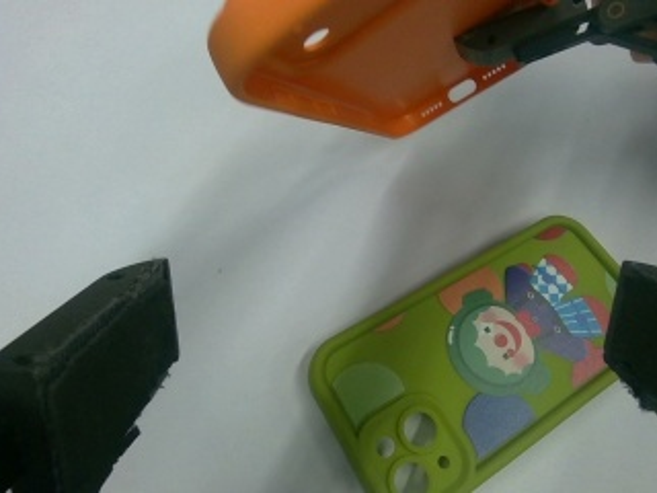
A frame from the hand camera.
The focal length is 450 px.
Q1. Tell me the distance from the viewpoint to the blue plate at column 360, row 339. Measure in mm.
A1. I can't see the blue plate here.

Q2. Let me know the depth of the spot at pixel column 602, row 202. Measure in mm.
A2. 234 mm

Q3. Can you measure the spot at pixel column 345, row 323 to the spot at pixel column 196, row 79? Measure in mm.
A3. 169 mm

